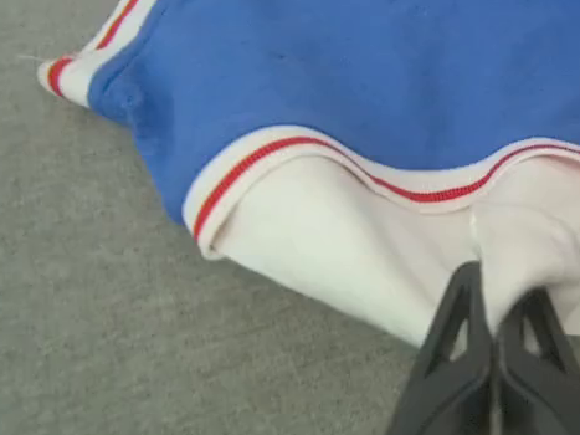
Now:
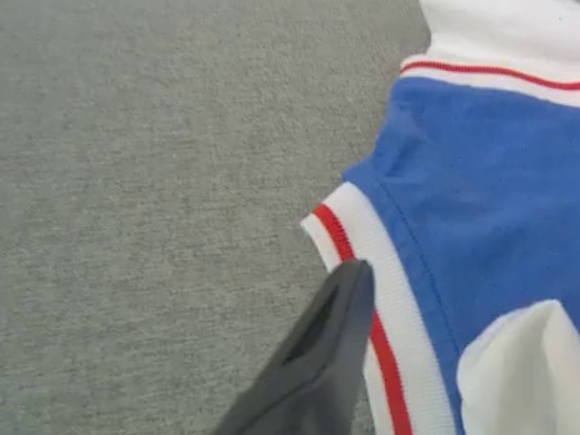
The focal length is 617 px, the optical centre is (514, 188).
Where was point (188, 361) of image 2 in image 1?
[22, 333]
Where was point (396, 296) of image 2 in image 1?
[226, 245]
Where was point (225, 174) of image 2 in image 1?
[56, 153]
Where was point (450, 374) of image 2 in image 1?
moved
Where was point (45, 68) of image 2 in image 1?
out of view
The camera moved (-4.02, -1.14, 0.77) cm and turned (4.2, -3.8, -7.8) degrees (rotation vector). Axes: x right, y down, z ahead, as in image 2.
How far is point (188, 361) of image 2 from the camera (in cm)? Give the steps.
Match in image 1: (22, 333)
Lens distortion: too large to triangulate
Depth by eye: about 15.7 cm
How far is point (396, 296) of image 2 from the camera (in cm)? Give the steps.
Match in image 1: (226, 245)
Lens distortion: small
With the camera's turn undone = (226, 245) rotated by (-4.2, 3.8, 7.8) degrees = (265, 252)
Disparity in x = 265 - 396 = -131 px
Pixels from centre = 265 - 514 = -249 px
Depth = (focal length * move right - pixels from centre * move ahead) / disparity = (617 * (-4.02) - (-249) * 0.77) / (-131) = (-2480.34 - (-191.73)) / (-131) = -2288.61 / (-131) = 17.5 cm
